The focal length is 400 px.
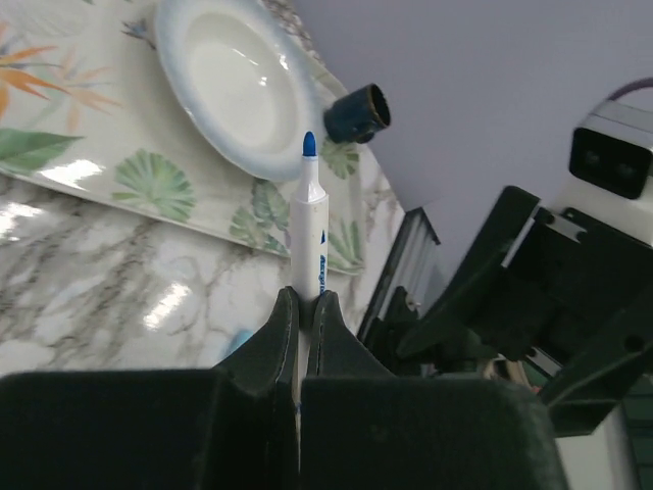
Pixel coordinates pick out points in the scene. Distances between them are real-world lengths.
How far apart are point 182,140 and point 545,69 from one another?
0.533 metres

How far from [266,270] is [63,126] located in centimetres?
21.7

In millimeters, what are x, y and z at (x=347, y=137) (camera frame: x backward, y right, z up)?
(-571, 26, 161)

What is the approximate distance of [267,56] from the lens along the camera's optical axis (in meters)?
0.447

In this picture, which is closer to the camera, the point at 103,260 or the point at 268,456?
the point at 268,456

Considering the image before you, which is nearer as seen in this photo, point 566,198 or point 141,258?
point 566,198

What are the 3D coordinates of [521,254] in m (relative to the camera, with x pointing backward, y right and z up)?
(-0.251, 0.121, -0.003)

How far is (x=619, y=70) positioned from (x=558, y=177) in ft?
0.573

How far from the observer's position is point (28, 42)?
27.9 cm

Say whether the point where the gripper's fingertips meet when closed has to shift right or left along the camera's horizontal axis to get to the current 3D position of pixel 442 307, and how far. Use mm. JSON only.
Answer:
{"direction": "right", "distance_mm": 71}

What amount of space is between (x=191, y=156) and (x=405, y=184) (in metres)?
0.488

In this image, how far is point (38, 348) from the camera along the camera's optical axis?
0.810 feet

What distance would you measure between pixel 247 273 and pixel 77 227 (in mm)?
159

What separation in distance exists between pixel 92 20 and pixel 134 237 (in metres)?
0.179

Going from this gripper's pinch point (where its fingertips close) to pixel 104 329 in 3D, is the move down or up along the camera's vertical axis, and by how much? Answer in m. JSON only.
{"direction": "down", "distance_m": 0.037}

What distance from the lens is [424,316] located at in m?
0.228

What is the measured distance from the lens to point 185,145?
1.197 feet

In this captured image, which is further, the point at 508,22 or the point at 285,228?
the point at 508,22

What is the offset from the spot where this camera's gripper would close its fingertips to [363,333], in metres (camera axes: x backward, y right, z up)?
(-0.392, 0.053, -0.094)

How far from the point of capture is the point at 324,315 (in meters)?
0.113

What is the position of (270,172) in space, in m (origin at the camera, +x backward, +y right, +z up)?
(-0.392, -0.057, 0.076)

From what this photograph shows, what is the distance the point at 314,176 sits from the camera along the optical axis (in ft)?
0.394

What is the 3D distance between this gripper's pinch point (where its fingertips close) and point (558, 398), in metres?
0.132

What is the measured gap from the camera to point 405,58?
2.088ft

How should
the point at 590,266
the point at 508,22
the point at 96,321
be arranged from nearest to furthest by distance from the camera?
the point at 590,266
the point at 96,321
the point at 508,22

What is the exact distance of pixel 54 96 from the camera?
284 mm

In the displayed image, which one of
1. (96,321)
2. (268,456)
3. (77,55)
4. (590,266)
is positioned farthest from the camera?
(77,55)
